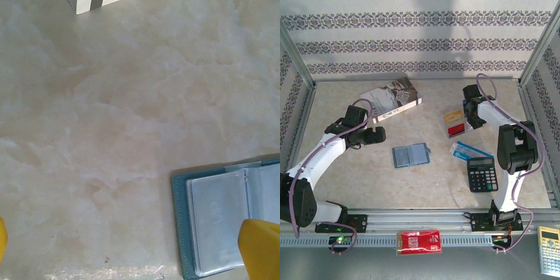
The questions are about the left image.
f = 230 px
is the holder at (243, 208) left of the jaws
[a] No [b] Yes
[a] No
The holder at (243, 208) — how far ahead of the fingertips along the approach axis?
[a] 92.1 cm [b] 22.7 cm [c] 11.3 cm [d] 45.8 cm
[c] 11.3 cm
